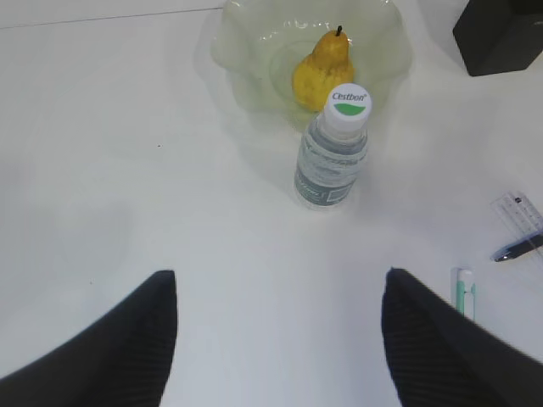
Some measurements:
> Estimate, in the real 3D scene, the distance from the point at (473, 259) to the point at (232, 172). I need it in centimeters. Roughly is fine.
Approx. 27 cm
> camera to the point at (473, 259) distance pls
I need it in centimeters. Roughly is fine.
Approx. 43 cm
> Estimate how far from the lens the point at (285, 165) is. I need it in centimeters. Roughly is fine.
Approx. 47 cm
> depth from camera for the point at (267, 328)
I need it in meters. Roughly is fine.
Approx. 0.41 m
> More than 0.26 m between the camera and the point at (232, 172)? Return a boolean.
True
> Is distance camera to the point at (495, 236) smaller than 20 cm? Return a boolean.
False
